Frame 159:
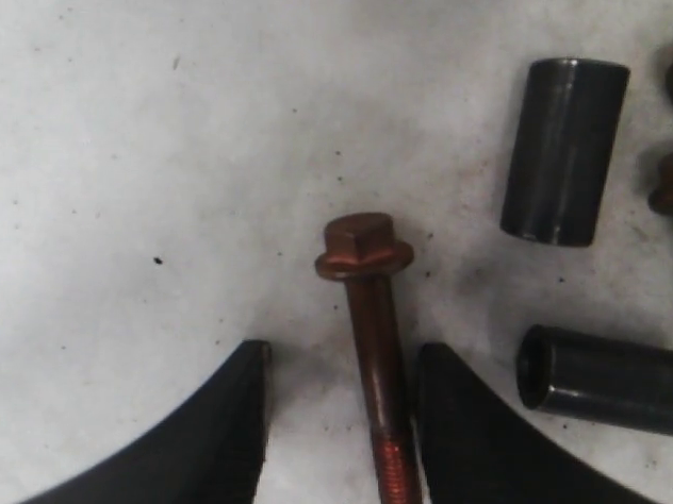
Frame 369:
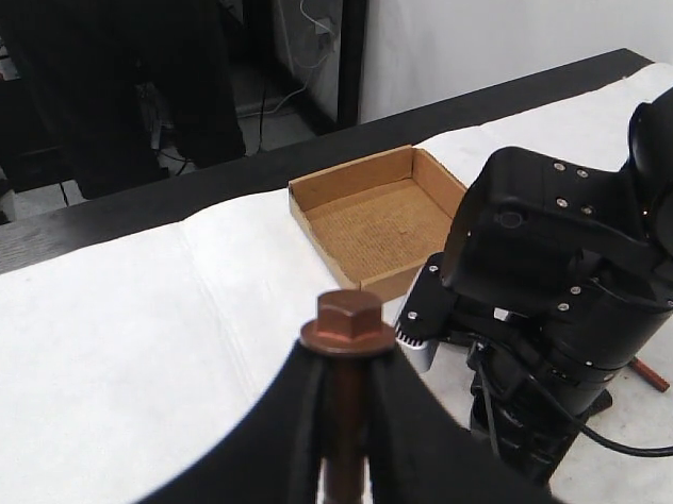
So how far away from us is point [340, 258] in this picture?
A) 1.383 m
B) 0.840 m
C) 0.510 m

C

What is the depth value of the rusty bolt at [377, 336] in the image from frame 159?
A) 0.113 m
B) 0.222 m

A

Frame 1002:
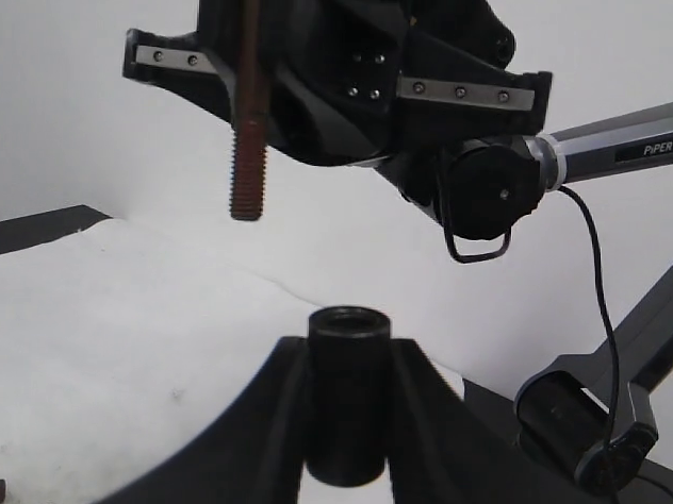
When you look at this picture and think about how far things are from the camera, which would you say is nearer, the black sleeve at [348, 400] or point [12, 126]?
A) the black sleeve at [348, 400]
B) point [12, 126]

A

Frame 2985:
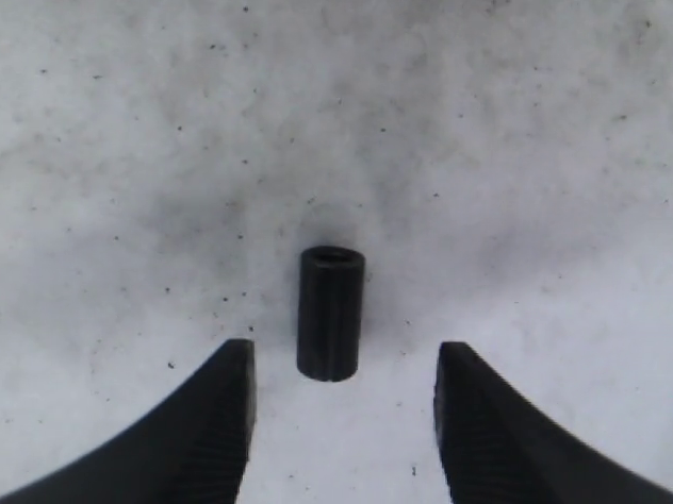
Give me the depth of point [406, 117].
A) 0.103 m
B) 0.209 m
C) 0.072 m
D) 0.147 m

D

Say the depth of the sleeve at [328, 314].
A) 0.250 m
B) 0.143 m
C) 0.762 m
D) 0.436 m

B

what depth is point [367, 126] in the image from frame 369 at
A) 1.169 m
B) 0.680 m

B

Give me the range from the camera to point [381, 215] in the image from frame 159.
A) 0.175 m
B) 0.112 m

B

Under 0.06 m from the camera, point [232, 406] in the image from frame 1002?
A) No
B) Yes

A

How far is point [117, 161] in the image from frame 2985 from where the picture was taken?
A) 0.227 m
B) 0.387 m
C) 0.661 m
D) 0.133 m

D

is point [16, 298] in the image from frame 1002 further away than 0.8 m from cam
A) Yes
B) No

B

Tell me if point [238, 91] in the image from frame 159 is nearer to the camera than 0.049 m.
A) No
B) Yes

A

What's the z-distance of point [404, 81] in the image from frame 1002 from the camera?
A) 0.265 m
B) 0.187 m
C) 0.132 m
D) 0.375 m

B

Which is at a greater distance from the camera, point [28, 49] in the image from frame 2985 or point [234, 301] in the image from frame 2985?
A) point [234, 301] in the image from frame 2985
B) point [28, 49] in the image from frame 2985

A

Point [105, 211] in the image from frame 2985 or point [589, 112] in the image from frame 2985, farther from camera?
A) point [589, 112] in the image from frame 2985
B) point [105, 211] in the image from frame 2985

A

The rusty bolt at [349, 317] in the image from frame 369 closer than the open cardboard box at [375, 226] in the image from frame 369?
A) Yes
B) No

A

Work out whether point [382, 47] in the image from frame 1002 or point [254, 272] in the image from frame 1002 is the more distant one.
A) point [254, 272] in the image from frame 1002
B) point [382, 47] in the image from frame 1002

A

